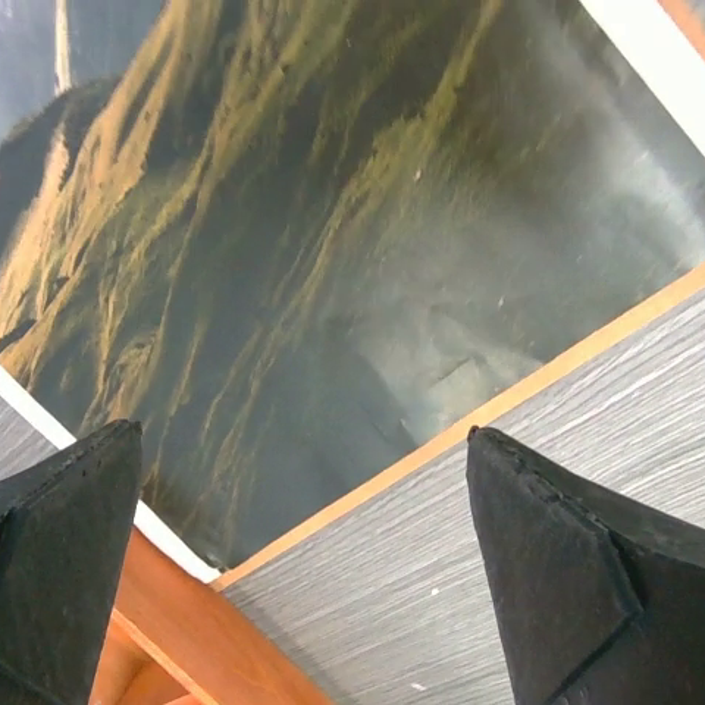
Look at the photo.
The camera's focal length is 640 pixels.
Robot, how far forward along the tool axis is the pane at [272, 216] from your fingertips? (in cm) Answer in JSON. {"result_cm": 11.0}
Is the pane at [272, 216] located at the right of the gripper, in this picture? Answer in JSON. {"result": false}
